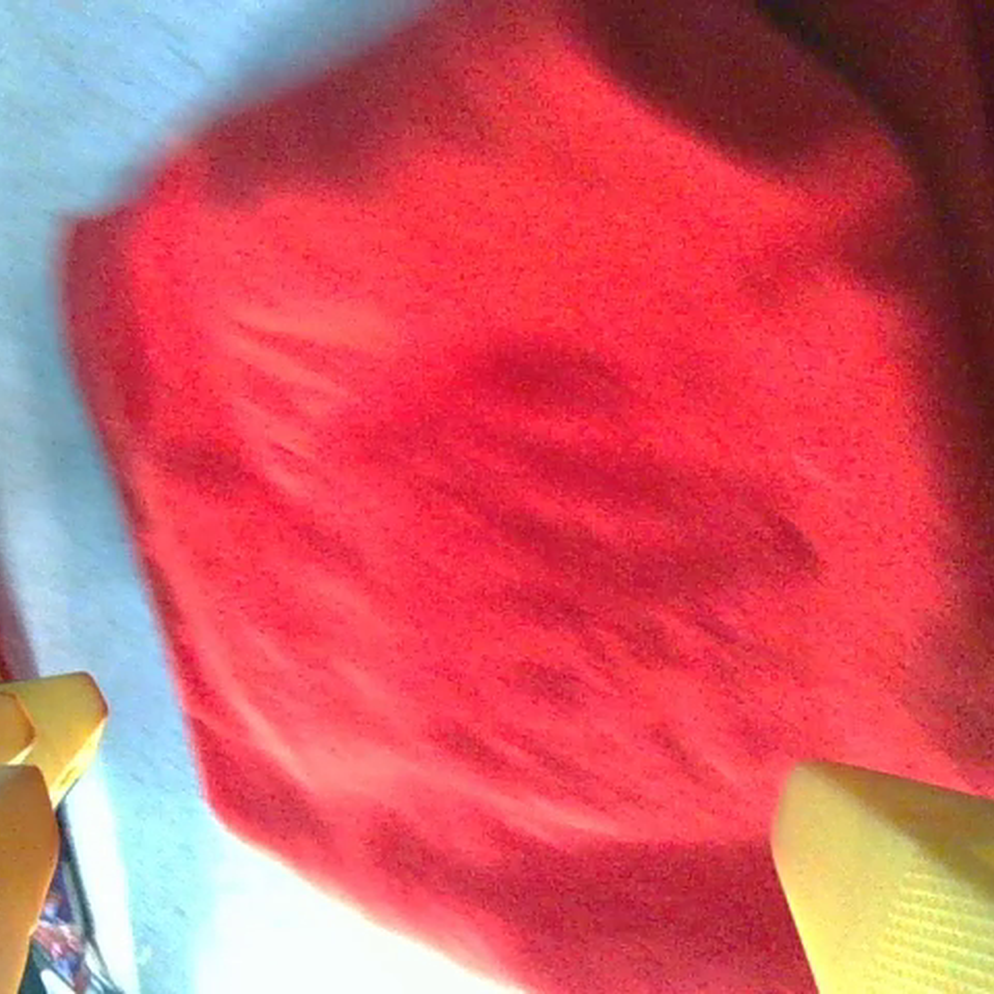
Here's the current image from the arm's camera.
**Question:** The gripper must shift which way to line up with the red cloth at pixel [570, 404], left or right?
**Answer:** right

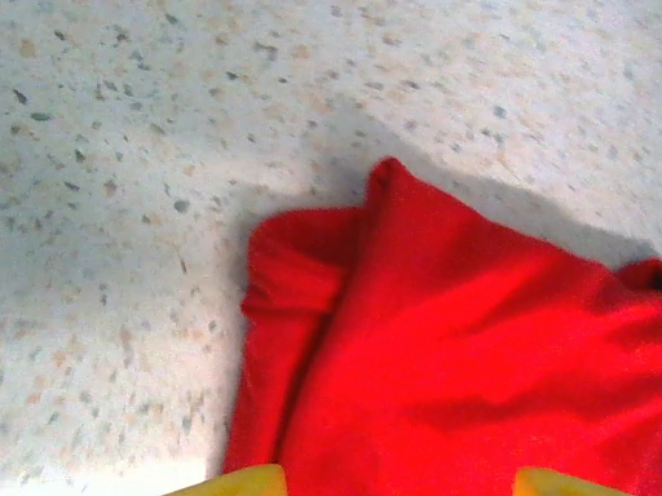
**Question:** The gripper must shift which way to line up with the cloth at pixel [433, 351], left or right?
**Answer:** right

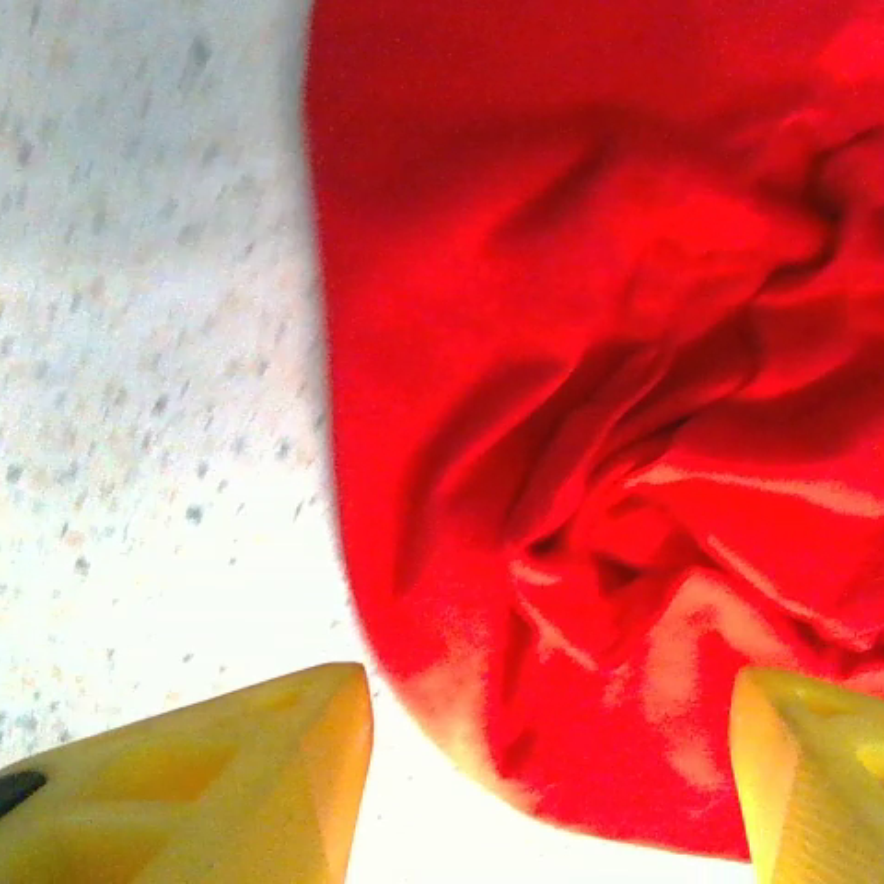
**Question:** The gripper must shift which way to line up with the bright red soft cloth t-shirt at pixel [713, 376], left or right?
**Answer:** right

